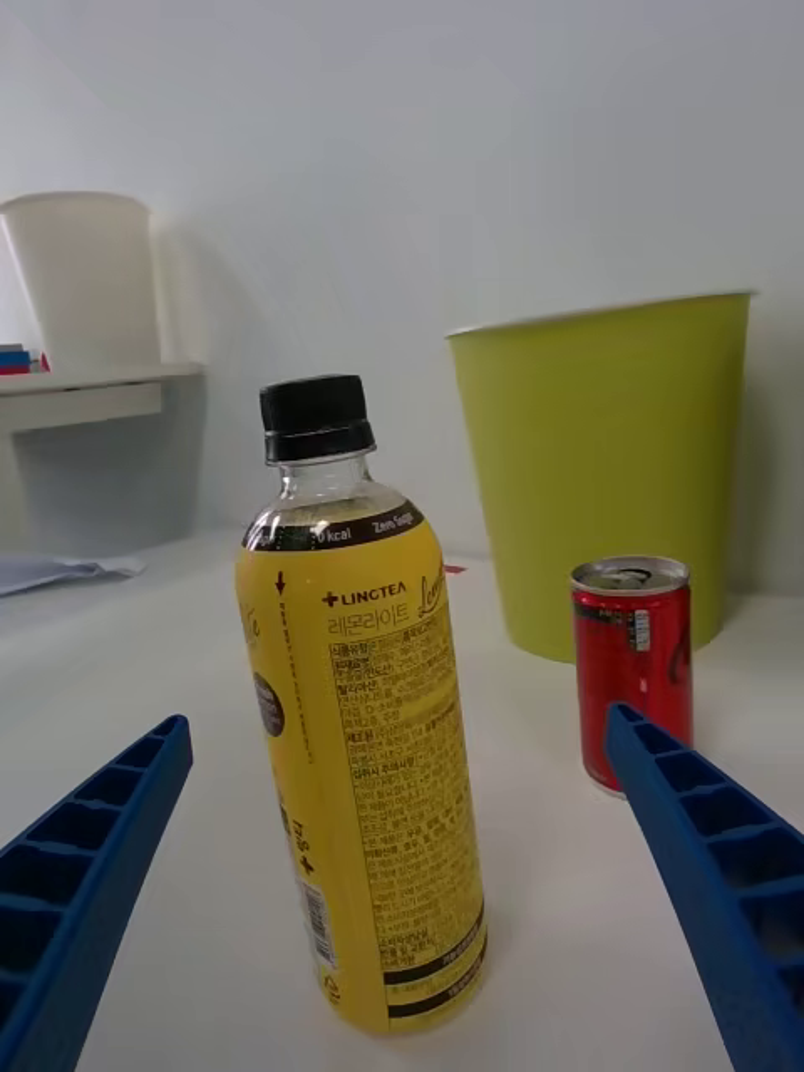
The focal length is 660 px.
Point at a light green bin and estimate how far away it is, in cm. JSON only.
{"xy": [602, 461], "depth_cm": 39.6}
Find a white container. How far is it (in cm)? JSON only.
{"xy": [86, 275], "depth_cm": 90.8}
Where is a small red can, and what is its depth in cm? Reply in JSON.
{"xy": [630, 669], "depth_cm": 28.5}
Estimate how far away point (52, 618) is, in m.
0.705
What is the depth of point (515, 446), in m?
0.423
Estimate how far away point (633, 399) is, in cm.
38.0
